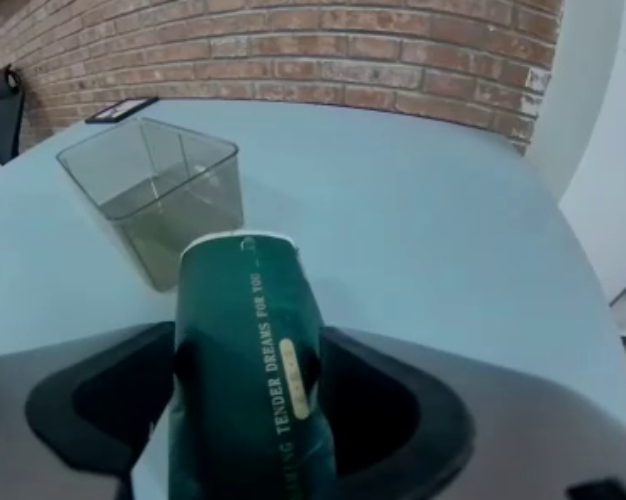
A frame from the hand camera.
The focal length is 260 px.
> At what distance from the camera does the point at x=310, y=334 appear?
The distance from the camera to the point at x=310, y=334 is 10.5 centimeters.
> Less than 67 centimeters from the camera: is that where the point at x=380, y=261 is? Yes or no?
yes
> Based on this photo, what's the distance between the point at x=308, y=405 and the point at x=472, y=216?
In the real scene, the point at x=308, y=405 and the point at x=472, y=216 are separated by 35.4 centimeters, point to point.
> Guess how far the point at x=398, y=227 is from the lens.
The point at x=398, y=227 sits 32.2 centimeters from the camera.
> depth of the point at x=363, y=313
The photo places the point at x=363, y=313 at a depth of 24.2 centimeters.
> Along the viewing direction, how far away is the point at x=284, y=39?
The camera sees the point at x=284, y=39 at a depth of 49.2 centimeters.
